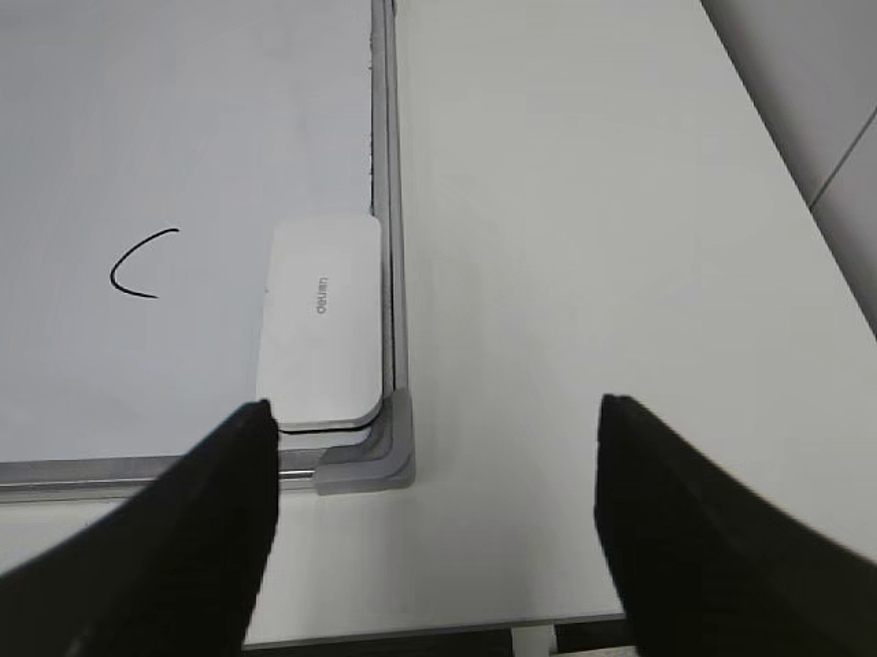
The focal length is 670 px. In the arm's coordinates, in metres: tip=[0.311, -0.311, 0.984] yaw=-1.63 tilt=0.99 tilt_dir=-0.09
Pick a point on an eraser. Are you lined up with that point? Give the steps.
Eraser: at (322, 322)
Where the gripper would land if lowered straight down: (410, 617)
Error right in the picture ≈ -0.046 m
Error up in the picture ≈ 0.132 m
Picture right, in the arm's axes = (cos(yaw), sin(yaw)) = (cos(-1.63), sin(-1.63)) = (-0.059, -0.998)
Picture up, in the arm's axes = (-sin(yaw), cos(yaw)) = (0.998, -0.059)
Move = error right · picture right + error up · picture up = -0.046 · (-0.059, -0.998) + 0.132 · (0.998, -0.059) = (0.134, 0.038) m
New position = tip + move = (0.311, -0.311) + (0.134, 0.038) = (0.445, -0.273) m
Distance to move = √(0.134² + 0.038²) = 0.139 m
Lined up (within 0.02 m)? 0.139 ≥ 0.02, so no
